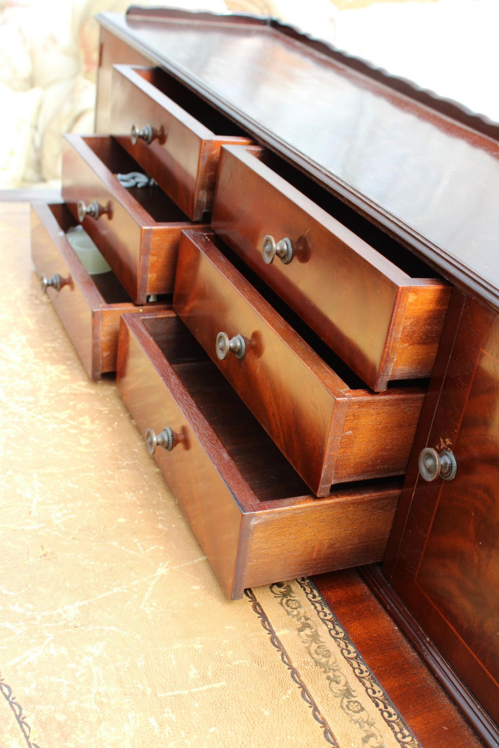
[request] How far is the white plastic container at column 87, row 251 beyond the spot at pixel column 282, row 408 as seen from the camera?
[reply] 33.1 centimetres
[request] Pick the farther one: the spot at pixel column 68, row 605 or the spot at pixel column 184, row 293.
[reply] the spot at pixel column 184, row 293
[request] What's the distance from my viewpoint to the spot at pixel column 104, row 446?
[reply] 83.6 centimetres
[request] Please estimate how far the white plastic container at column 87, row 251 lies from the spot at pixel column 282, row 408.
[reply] 39.1 centimetres
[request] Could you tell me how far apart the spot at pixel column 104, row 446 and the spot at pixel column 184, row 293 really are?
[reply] 12.3 centimetres
